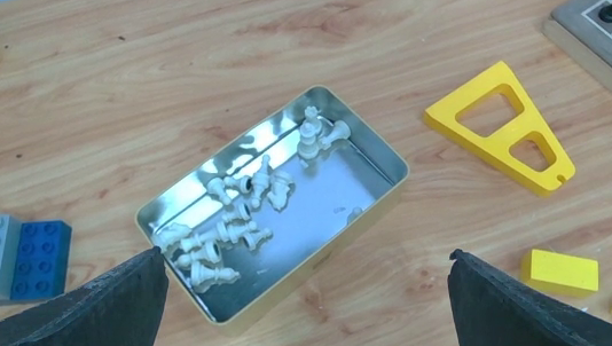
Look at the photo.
Please report the distance between the lens and the point at (471, 25). Measure in m. It's 0.510 metres away.
distance from camera to the point at (324, 25)? Measure in m. The camera is 0.516 metres from the point at (324, 25).
Find the distance between the point at (472, 142) and the camera. Measure in m. Close to 0.430 metres.
How far is the point at (220, 104) from where the picture was taken? Measure in m. Roughly 0.475 metres.
How far into the scene is the point at (536, 156), counting from the camera? Measure in m. 0.437 metres from the camera.
i need the depth for the point at (16, 172)
Measure in m. Roughly 0.449 metres.
